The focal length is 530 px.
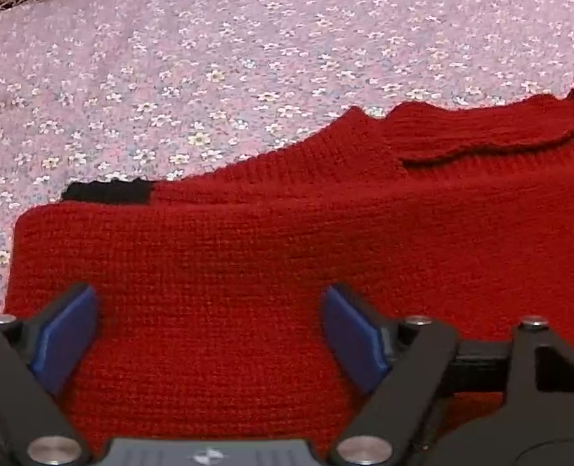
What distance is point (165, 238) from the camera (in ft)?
0.532

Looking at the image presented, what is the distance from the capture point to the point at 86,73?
33.0cm

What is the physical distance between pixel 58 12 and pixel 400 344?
45.1 cm

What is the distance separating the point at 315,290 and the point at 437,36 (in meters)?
0.238

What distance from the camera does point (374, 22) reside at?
0.347 m

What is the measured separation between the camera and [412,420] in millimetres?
73

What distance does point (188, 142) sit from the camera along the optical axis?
0.263m

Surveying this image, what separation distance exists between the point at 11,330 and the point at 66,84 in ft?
0.896

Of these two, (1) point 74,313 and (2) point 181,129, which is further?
(2) point 181,129

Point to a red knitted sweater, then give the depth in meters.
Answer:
(353, 222), 0.172 meters

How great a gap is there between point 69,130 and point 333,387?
0.219 meters

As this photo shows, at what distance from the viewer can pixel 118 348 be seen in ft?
0.486

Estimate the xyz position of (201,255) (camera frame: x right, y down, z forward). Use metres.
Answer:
(-0.026, 0.007, 0.162)

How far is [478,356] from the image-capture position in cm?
10.0

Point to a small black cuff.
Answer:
(110, 193)

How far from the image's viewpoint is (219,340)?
0.501ft

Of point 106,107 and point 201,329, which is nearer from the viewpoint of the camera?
point 201,329

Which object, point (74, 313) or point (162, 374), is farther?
point (162, 374)

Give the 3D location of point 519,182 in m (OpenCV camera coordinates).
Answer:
(0.089, -0.017, 0.186)
